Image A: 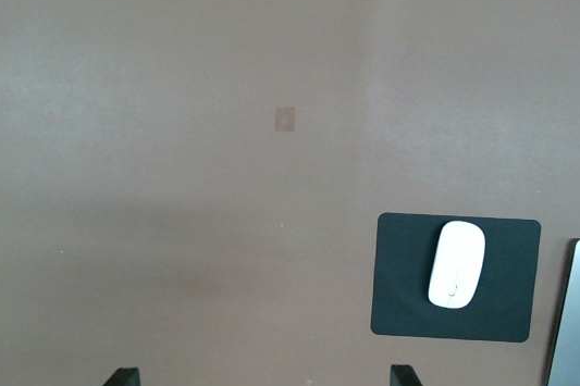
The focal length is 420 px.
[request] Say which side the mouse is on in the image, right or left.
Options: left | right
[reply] right
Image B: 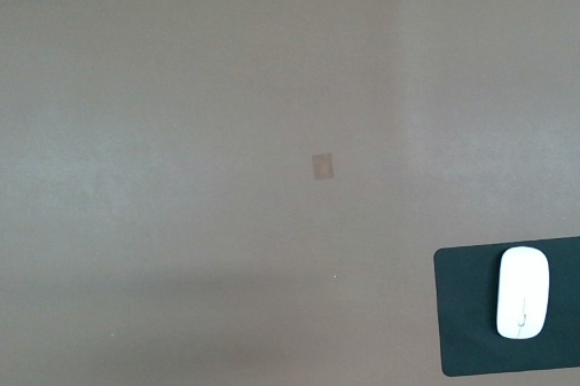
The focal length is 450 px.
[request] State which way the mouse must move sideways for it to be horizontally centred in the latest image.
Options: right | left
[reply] left
